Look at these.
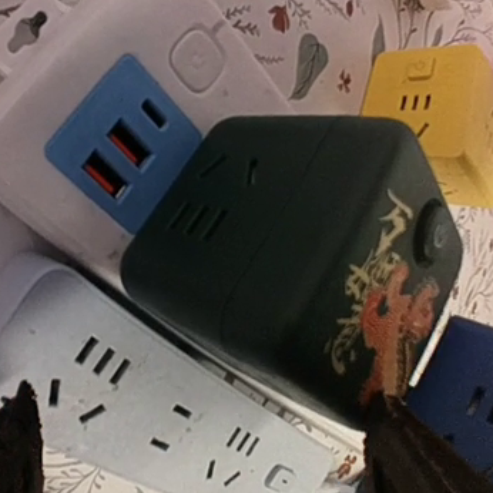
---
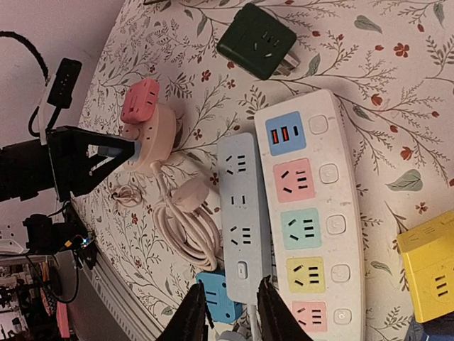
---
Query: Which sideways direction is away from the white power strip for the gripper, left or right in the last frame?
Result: Left.
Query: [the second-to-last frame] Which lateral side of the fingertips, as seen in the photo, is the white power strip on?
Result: Left.
